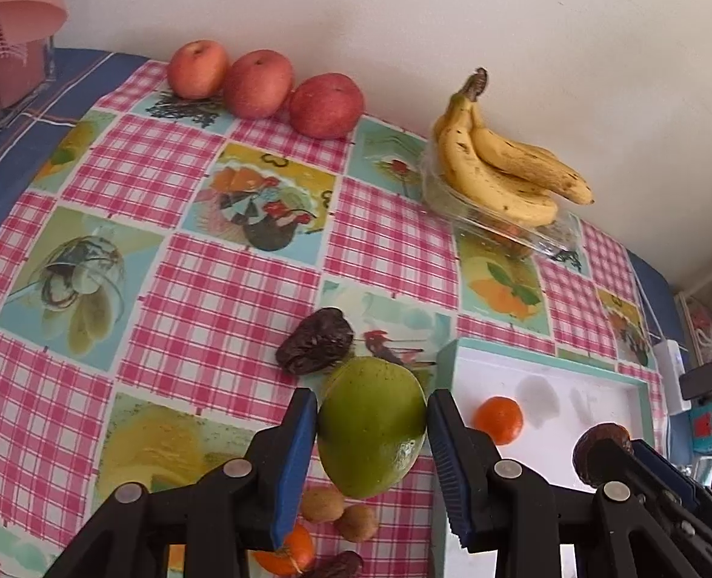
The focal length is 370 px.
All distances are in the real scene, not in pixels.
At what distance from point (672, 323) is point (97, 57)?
1020 millimetres

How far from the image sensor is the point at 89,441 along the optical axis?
0.175 metres

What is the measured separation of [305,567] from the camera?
0.547ft

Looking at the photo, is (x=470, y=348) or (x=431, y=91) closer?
(x=470, y=348)

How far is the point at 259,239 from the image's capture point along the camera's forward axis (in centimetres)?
28.7

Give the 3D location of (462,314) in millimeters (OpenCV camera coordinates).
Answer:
(93, 22, 317)

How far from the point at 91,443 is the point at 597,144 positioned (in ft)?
2.047

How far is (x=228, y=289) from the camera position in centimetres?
26.1

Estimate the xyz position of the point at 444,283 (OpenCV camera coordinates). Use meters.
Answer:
(0.079, -0.005, 0.326)

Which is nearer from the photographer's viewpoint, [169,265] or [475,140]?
[169,265]

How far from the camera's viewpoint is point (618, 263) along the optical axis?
19.39 inches

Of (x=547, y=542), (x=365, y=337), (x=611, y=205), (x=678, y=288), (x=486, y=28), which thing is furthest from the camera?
(x=678, y=288)

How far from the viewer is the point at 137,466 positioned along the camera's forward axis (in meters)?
0.181

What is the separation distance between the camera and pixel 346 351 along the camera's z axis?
249 millimetres

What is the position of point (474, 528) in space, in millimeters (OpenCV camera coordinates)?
(23, 47, 59)

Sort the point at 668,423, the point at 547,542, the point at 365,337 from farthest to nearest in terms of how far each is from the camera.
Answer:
the point at 668,423
the point at 365,337
the point at 547,542

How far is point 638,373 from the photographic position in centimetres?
37.3

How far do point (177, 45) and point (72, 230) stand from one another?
293mm

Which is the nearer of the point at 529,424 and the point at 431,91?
the point at 529,424

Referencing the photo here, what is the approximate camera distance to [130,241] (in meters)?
0.248

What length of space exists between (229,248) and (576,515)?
0.273 metres

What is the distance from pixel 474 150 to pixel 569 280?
0.213 meters

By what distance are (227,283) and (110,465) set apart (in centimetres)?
15.3
